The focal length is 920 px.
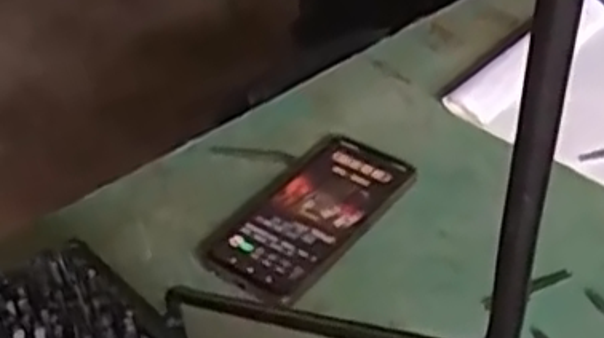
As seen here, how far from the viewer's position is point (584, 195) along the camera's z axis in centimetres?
64.8

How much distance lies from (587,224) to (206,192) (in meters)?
0.27

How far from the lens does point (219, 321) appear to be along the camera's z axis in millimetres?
535

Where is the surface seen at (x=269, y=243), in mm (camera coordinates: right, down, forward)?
(-22, 51, 629)

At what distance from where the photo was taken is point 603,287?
23.20 inches

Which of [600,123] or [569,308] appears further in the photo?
[600,123]

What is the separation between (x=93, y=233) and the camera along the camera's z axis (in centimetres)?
65.7

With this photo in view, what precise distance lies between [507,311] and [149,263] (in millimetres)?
417

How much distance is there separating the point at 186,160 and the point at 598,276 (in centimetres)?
31.3

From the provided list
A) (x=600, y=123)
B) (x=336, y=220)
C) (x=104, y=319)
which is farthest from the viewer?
(x=600, y=123)

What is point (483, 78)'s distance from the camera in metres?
0.75

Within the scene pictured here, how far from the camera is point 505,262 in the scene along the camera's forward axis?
9.79 inches

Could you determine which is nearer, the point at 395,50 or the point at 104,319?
the point at 104,319

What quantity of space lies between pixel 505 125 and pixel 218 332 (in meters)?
0.31

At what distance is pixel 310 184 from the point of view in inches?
26.39

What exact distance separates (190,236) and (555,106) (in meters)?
0.46

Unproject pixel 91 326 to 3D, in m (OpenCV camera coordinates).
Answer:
(-0.110, 0.083, 0.490)

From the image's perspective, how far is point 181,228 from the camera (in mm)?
644

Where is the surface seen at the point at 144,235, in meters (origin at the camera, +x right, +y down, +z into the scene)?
(-0.110, 0.046, 0.651)

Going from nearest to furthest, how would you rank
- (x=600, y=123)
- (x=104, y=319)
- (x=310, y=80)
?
(x=104, y=319), (x=600, y=123), (x=310, y=80)

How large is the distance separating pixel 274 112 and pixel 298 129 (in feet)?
0.10

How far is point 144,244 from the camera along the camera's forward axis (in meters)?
0.65

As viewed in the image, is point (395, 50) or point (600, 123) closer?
point (600, 123)
